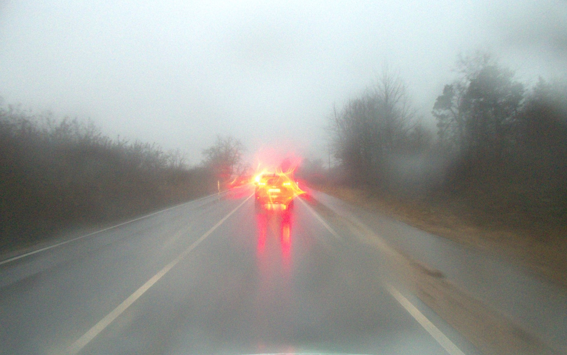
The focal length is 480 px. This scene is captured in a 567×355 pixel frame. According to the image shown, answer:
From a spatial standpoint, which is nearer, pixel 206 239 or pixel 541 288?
pixel 541 288

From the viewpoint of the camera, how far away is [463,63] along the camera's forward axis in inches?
1123

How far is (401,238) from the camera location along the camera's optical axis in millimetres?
13519

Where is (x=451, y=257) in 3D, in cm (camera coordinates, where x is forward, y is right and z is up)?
(1046, 364, -165)

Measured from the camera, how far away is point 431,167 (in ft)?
123

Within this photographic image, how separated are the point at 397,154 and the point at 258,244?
3213cm

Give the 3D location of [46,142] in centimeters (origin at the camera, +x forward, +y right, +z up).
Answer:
(2061, -1005, 142)

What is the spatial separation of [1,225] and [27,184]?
3698 millimetres

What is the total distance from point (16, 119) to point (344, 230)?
536 inches

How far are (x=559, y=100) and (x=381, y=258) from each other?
14348 millimetres

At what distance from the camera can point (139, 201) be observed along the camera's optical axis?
109ft

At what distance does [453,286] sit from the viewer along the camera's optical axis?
300 inches

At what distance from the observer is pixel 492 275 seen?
8.57 meters

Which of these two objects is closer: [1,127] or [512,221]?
[512,221]

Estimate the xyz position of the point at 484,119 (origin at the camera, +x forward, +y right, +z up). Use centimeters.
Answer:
(3283, 1371, 374)

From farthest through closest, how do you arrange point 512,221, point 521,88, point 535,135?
point 521,88, point 535,135, point 512,221

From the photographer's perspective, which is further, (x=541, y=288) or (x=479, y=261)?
(x=479, y=261)

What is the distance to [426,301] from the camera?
259 inches

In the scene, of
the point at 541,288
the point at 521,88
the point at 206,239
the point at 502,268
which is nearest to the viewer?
the point at 541,288

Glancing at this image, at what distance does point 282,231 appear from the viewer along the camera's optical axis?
67.8 feet

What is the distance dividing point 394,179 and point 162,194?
20661 mm

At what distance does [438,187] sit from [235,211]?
22.2 m

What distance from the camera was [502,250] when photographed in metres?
11.4
